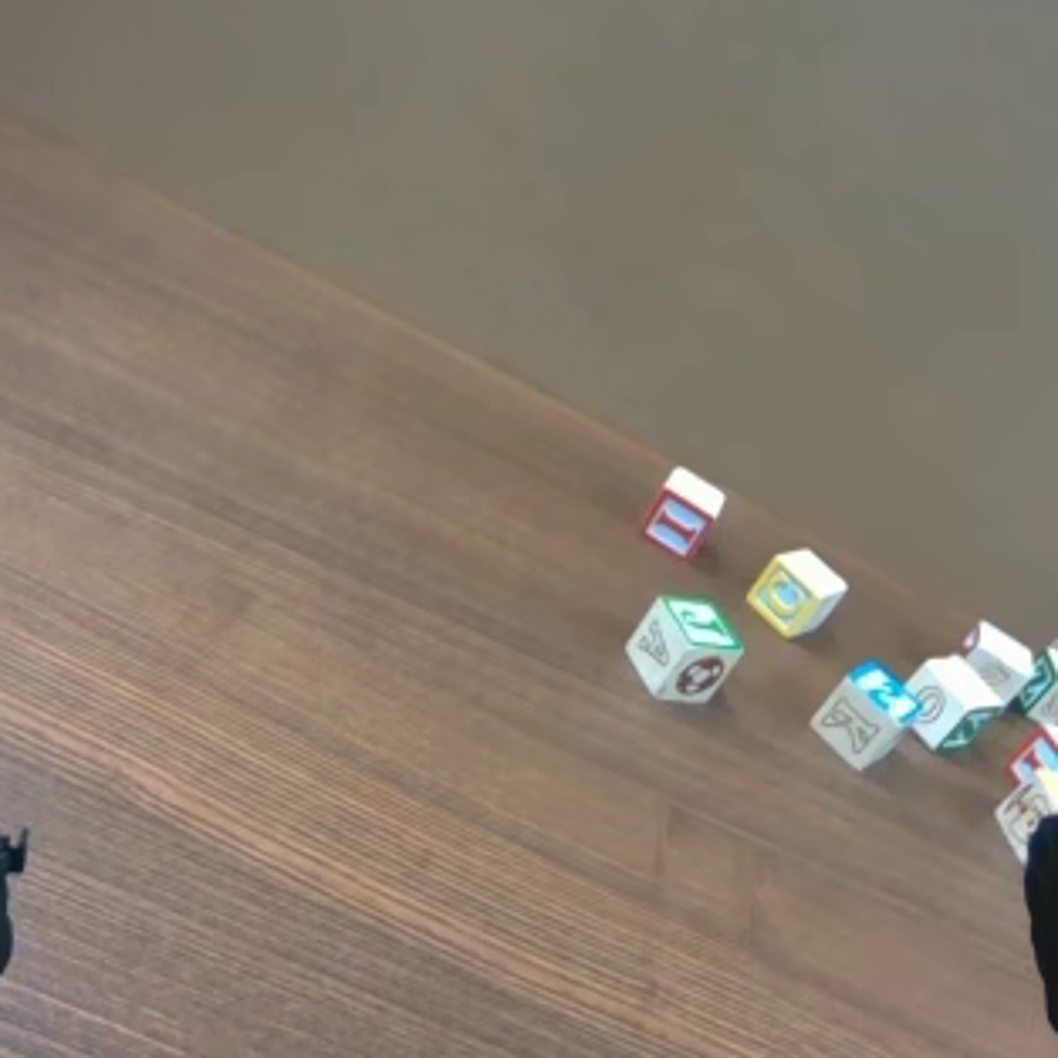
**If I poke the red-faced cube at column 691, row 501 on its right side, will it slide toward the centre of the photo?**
yes

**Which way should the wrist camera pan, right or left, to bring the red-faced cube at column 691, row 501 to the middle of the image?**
right

